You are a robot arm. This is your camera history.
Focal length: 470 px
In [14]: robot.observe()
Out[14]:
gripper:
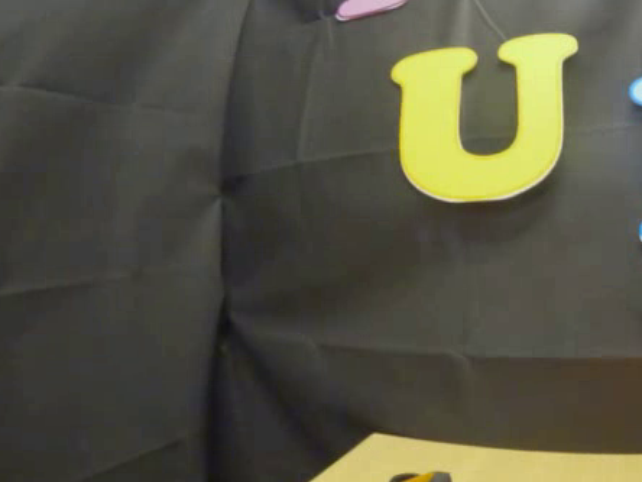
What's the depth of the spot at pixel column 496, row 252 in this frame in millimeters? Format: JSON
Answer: {"value_mm": 722}
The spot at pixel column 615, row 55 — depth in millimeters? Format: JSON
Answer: {"value_mm": 615}
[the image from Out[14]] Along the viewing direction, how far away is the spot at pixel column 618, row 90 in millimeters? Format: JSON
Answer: {"value_mm": 603}
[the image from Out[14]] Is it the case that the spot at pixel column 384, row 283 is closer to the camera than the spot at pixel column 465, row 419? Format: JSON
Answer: {"value": false}
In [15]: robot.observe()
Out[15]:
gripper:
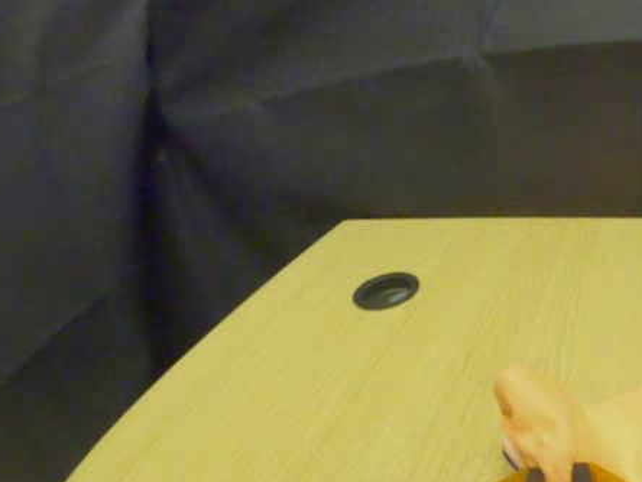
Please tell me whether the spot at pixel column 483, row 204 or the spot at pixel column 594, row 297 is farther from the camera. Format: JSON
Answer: {"value": "spot at pixel column 483, row 204"}
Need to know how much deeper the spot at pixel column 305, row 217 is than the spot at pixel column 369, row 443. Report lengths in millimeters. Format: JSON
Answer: {"value_mm": 423}
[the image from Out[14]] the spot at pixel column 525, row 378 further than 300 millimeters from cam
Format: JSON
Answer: {"value": true}
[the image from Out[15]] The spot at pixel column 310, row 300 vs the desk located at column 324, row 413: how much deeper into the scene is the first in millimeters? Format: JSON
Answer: {"value_mm": 144}
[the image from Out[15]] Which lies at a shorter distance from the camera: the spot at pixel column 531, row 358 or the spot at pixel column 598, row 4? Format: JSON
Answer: {"value": "spot at pixel column 531, row 358"}
